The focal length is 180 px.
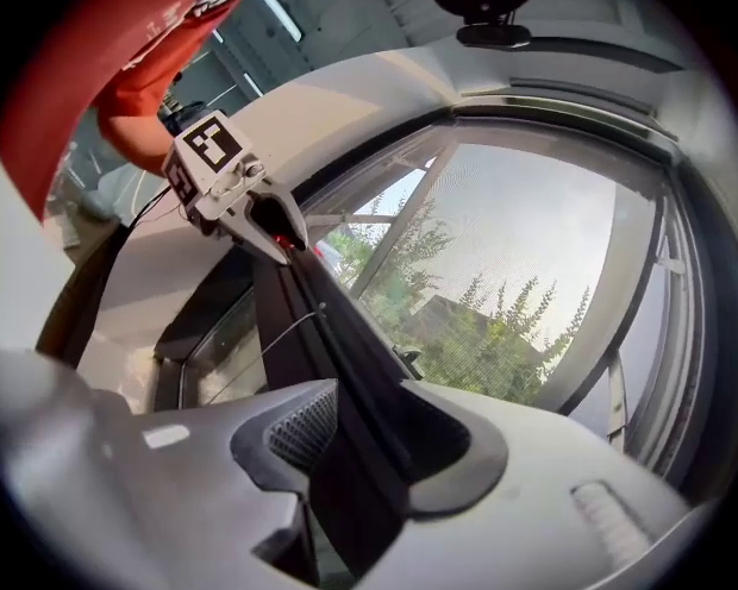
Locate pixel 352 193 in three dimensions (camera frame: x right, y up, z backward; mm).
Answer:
(-46, 296, -483)

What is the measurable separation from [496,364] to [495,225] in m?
0.352

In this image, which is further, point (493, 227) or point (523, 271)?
point (493, 227)

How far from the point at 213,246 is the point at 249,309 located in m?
0.220

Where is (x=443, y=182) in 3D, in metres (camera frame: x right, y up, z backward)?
(0.257, 0.388, -0.539)

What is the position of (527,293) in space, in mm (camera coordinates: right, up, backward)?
(362, 4, -336)

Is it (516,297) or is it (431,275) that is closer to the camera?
(516,297)

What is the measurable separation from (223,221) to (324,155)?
1.201 ft

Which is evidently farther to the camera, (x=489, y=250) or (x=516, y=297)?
(x=489, y=250)

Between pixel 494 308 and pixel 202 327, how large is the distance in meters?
0.844

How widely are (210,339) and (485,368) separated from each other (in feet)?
2.686

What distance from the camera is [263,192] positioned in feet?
0.631

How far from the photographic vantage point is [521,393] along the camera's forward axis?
0.295 m

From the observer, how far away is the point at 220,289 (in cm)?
43.3

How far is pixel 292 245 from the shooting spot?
0.239 metres

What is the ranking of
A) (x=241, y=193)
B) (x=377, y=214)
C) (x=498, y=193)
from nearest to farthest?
(x=241, y=193)
(x=498, y=193)
(x=377, y=214)

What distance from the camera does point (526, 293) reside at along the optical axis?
0.337 m

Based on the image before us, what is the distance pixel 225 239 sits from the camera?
0.374 metres

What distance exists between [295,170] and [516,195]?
582 millimetres

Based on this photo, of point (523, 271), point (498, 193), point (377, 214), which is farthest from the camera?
point (377, 214)

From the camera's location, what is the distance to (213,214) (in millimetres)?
150

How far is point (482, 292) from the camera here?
1.340 ft

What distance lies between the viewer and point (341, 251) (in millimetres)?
585
